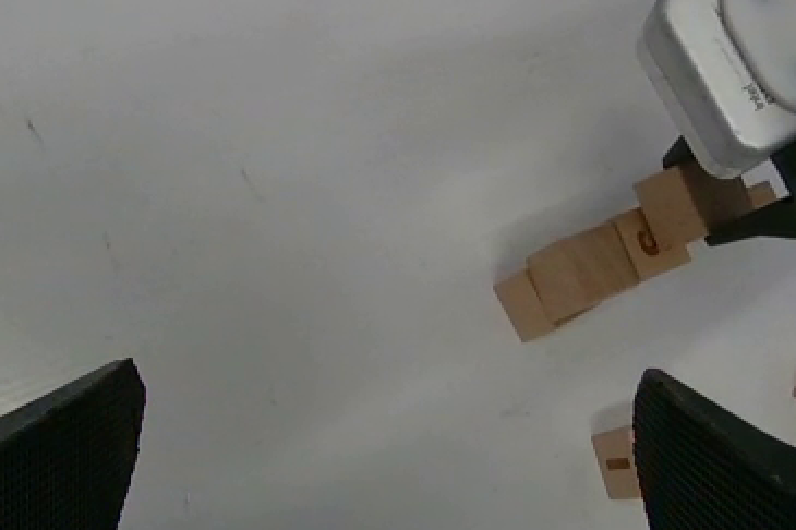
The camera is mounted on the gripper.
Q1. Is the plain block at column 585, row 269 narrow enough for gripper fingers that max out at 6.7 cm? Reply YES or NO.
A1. YES

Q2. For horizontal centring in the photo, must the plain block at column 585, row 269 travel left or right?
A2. left

